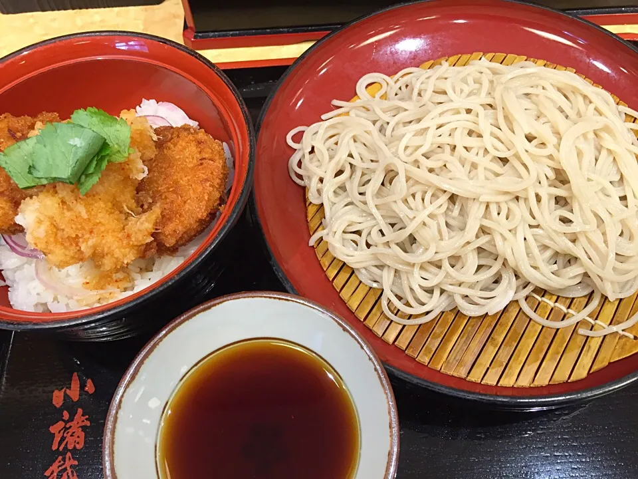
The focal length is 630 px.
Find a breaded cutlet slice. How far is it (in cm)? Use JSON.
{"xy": [184, 184], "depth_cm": 31.2}
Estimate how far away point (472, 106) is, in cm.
36.5
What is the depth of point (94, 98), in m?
0.36
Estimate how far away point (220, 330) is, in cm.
27.7
